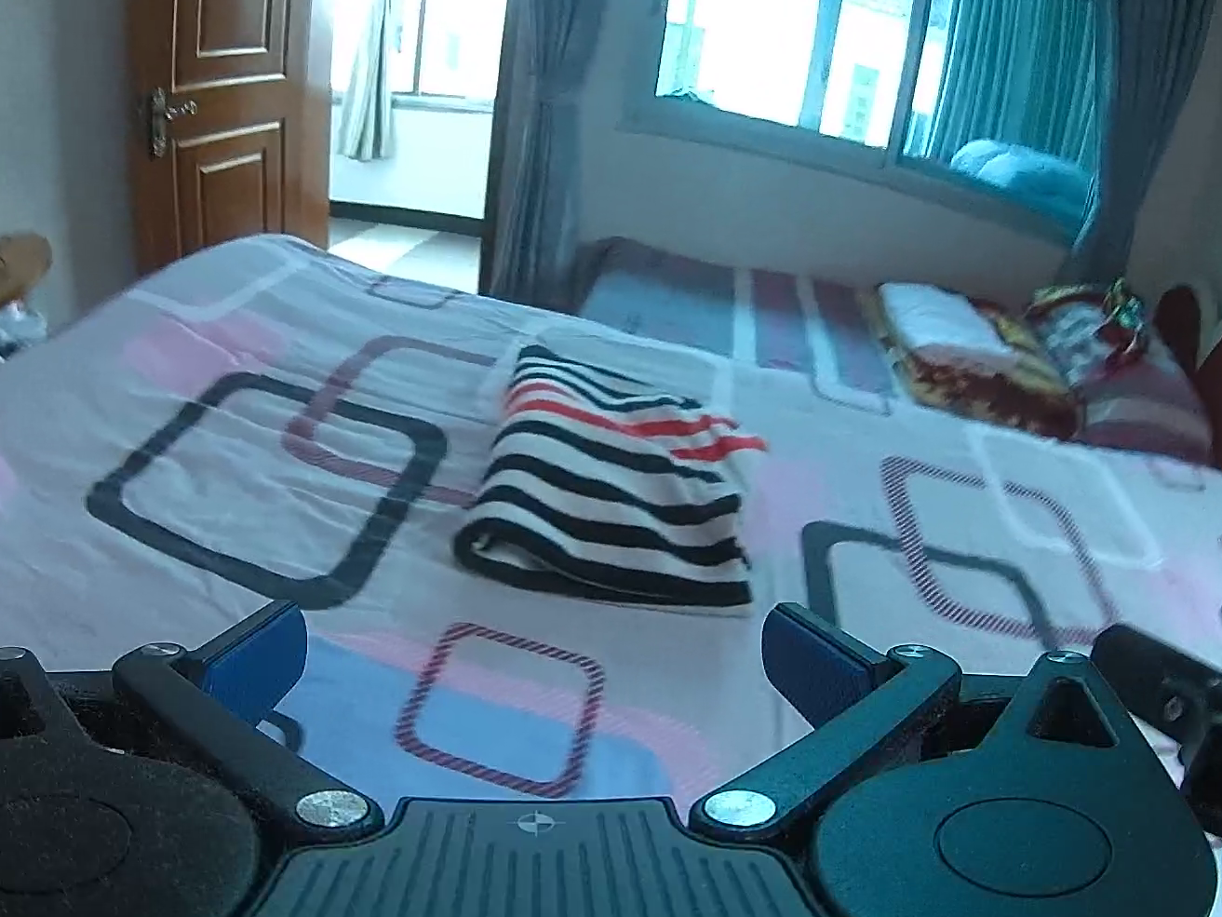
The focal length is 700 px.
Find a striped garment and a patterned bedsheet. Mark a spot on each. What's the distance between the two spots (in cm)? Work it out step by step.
Striped garment: pixel (611, 496), depth ~ 50.8 cm
Patterned bedsheet: pixel (275, 421), depth ~ 60.2 cm
Difference across the image ~ 30.0 cm
Depth difference = 60.2 - 50.8 = 9.4 cm
Distance = sqrt(difference across the image**2 + depth difference**2) = sqrt(30.0**2 + 9.4**2) = 31.4 cm
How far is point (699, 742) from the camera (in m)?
0.384
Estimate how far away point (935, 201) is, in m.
1.903
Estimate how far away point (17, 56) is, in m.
1.120
